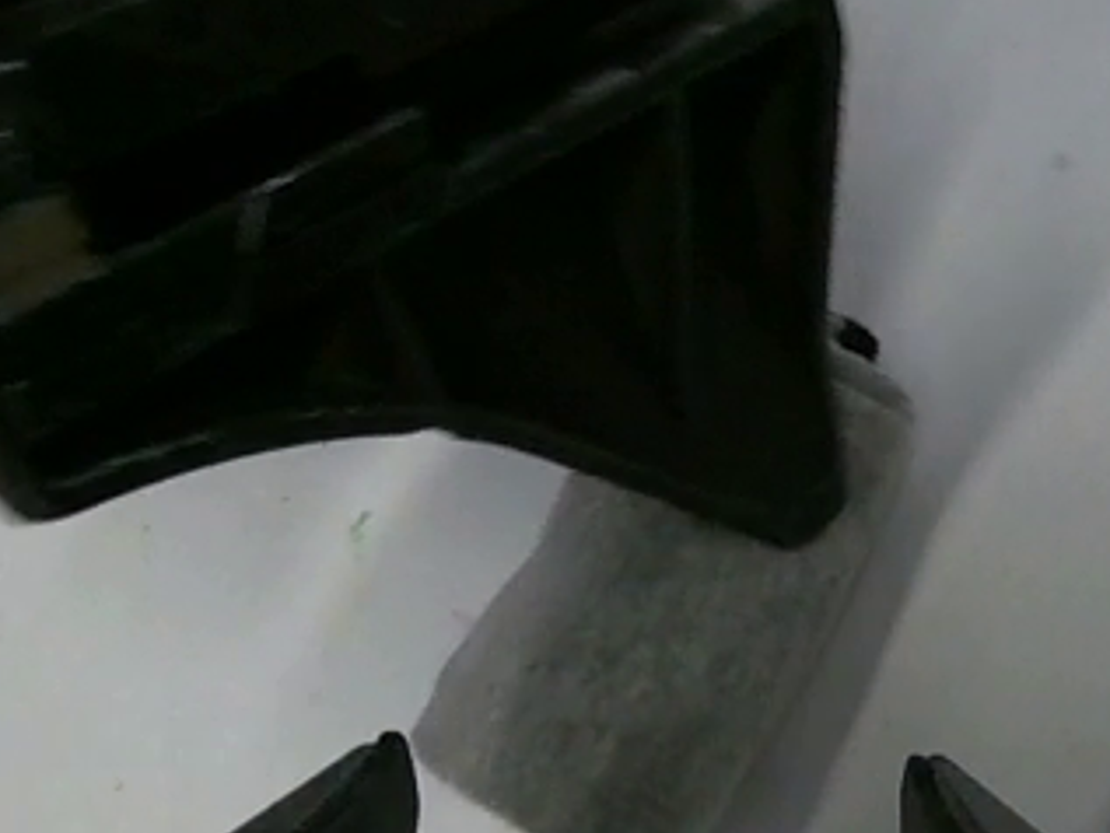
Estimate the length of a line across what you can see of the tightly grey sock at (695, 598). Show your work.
Actual size ≈ 4.5 cm
Opposite edges: (555, 509), (809, 671)
Apparent size = √((809 − 555)² + (671 − 509)²) = 301 px
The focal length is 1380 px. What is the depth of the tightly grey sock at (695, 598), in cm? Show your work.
Depth = focal length × actual size / apparent size = 1380 × 4.5 / 301 = 20.6 cm
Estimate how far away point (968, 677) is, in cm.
22.0
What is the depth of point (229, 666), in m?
0.257
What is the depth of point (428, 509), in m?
0.256
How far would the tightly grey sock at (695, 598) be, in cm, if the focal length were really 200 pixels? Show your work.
Depth = focal length × actual size / apparent size = 200 × 4.5 / 301 = 3.0 cm
